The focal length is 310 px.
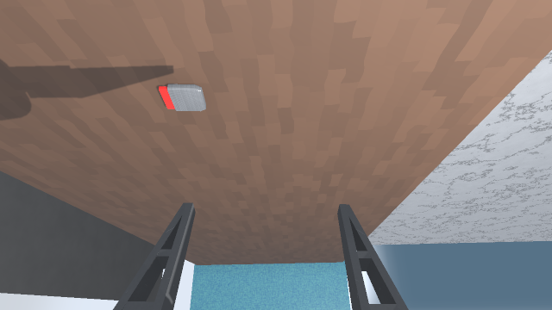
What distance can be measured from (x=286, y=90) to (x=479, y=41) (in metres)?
0.17

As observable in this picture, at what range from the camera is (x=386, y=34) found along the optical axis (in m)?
0.25

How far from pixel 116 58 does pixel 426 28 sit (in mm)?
263

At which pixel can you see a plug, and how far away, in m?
[183,97], 0.311 m

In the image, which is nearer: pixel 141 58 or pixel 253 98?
pixel 141 58

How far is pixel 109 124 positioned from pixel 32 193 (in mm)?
550

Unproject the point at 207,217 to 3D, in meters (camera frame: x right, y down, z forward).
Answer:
(-0.162, 0.148, 0.728)

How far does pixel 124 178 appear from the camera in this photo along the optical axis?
513 millimetres

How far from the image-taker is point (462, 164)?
6.832ft

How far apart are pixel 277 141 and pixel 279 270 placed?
1.15m

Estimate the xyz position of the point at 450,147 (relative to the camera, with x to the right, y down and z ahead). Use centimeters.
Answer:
(24.4, -1.0, 43.0)

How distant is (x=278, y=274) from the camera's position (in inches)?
55.68

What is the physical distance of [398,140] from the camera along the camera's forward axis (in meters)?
0.41

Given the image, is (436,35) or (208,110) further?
(208,110)

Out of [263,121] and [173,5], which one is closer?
[173,5]

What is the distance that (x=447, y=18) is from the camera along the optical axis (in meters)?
0.24

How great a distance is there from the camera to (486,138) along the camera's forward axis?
1761 millimetres

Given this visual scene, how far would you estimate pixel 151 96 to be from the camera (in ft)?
1.05
